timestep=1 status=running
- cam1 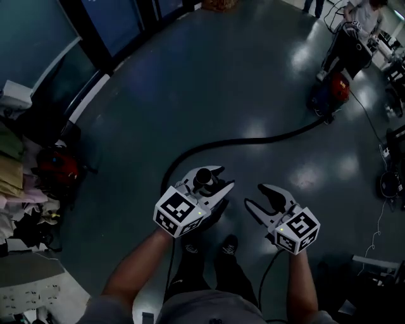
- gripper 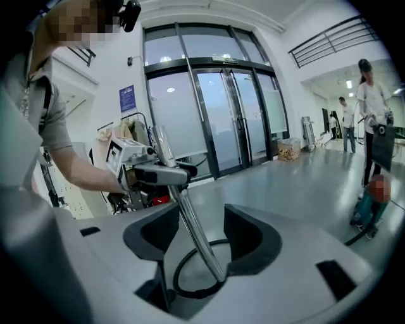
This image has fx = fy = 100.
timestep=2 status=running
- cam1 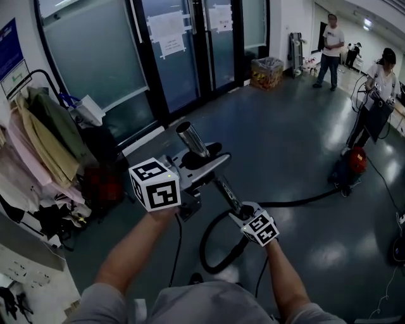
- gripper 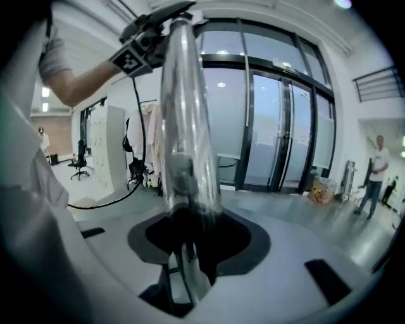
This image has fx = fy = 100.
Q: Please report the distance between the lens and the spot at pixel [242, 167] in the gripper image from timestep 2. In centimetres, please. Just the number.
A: 182
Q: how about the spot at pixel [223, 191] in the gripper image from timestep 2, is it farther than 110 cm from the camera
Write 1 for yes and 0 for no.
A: 1
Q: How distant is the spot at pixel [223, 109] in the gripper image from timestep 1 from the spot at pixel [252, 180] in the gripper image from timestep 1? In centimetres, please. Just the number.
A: 160
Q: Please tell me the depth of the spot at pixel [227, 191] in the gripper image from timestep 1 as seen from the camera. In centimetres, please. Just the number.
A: 159
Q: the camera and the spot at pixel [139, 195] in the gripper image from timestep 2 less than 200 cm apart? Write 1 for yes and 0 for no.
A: 1
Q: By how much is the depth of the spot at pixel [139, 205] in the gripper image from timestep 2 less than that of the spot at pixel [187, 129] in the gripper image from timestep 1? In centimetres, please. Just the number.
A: 73
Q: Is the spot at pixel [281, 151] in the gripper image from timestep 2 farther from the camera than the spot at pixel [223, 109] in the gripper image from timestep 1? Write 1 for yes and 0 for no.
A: 0
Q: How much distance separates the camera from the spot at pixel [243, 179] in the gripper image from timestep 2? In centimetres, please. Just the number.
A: 185
